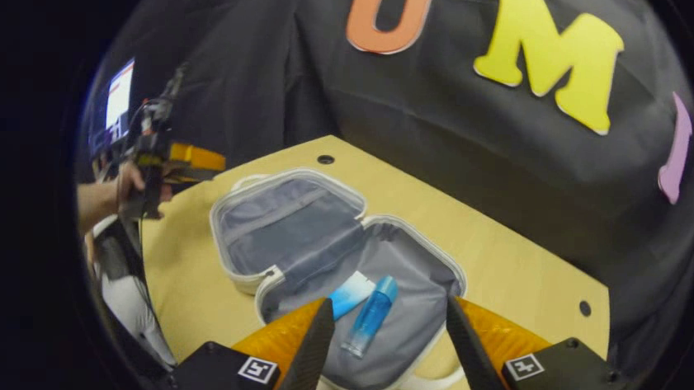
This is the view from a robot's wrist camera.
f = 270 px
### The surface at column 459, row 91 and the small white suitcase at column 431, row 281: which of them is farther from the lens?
The surface at column 459, row 91

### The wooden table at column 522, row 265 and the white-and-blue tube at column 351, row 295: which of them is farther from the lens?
The wooden table

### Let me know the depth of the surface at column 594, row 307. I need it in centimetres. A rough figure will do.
32 centimetres

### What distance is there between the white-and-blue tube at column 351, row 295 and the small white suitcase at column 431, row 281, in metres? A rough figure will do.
0.13 metres

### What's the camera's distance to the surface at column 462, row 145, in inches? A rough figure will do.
24 inches

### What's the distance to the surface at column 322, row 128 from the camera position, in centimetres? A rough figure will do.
102 centimetres

